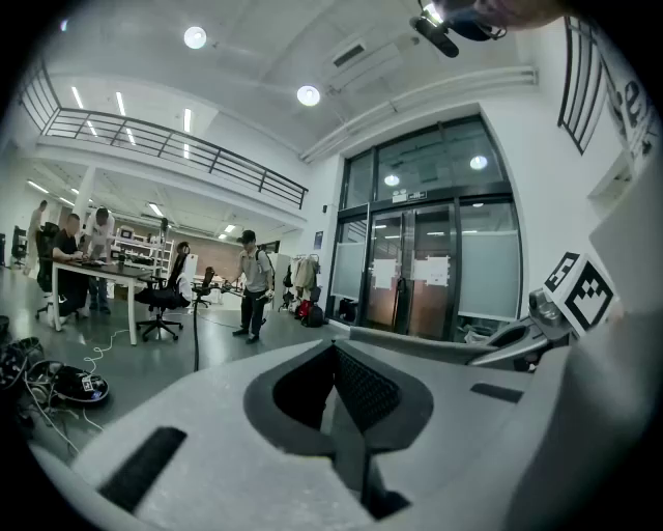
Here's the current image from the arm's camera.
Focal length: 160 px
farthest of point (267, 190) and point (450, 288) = point (267, 190)
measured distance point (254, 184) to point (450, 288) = 4.73 metres
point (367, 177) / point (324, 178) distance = 1.26 metres
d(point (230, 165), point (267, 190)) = 1.17 metres
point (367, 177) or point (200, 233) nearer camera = point (367, 177)
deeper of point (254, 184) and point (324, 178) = point (324, 178)
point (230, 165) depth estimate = 3.11 metres
